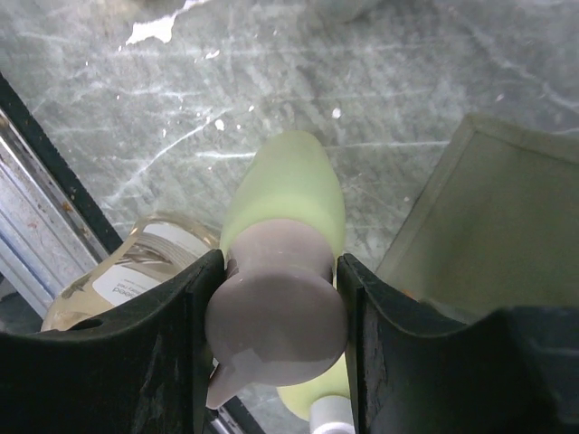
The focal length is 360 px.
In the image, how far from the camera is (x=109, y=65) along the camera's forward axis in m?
0.272

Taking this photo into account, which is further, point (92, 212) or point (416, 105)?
point (92, 212)

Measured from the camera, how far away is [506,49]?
0.882ft

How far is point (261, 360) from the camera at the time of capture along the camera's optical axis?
10.9cm

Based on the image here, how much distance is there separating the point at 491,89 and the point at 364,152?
4.36 inches

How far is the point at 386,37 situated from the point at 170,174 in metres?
0.205

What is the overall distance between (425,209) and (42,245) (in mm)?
352

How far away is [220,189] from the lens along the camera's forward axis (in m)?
0.310

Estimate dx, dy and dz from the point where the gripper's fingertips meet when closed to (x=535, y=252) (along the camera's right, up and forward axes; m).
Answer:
(0.135, -0.004, 0.045)

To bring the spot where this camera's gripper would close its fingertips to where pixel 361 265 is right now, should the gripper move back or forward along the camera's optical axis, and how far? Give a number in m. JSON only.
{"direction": "back", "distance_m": 0.027}

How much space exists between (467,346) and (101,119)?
0.318 metres

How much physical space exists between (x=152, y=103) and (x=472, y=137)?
258 mm

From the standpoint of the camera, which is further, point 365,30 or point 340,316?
point 365,30

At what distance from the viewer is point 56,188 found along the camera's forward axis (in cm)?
32.0

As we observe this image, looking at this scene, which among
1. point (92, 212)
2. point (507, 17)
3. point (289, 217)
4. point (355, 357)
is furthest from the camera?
point (92, 212)

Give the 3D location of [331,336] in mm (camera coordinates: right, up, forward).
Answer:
(11, -37, 109)

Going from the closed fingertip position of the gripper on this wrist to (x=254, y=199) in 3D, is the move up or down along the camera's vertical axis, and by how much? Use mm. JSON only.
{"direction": "up", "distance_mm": 23}

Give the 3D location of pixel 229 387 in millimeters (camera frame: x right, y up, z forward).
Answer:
(-21, -55, 113)

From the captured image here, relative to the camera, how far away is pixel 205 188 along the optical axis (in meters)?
0.310

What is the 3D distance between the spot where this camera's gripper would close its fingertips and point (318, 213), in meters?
0.022

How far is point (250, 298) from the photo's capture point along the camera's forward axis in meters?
0.107

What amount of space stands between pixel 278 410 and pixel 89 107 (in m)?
0.369

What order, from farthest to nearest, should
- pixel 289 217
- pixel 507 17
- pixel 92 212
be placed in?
pixel 92 212 > pixel 507 17 > pixel 289 217

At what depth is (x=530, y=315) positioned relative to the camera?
3.3 cm

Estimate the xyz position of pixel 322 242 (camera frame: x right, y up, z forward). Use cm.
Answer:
(1.0, -1.1, 14.2)

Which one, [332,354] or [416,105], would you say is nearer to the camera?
[332,354]

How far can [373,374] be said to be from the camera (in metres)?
0.073
